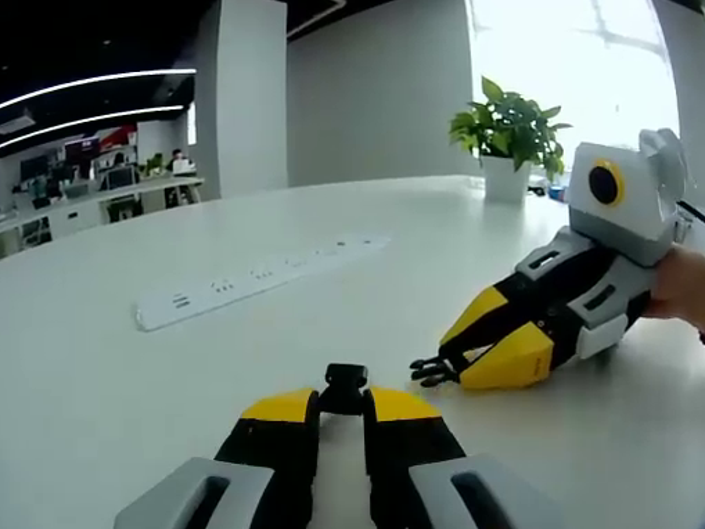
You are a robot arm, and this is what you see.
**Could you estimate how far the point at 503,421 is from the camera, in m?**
0.12

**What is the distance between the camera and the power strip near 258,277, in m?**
0.28

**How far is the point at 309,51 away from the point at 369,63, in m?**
0.93

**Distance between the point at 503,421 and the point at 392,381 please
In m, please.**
0.07

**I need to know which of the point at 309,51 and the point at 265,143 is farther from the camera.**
point at 309,51

